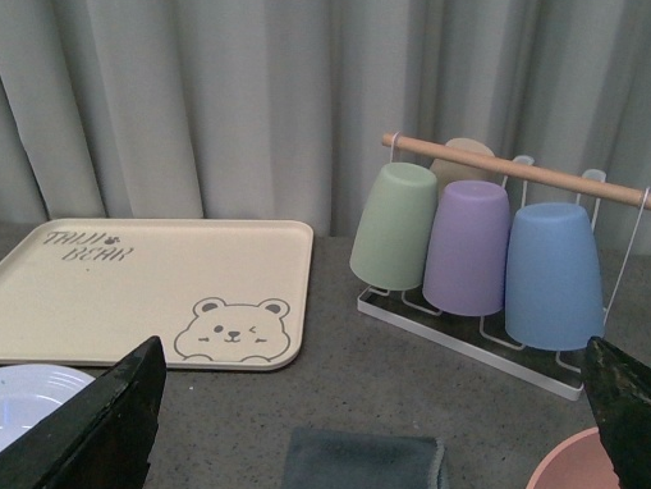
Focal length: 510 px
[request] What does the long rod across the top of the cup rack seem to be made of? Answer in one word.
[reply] Wood
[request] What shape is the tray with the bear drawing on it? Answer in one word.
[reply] Rectangular
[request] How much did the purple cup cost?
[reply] Can't tell from the photo.
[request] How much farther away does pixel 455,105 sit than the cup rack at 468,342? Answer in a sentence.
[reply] The gap is 13.3 cm.
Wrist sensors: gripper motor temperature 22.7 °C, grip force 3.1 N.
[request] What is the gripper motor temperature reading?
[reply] 22.7 °C
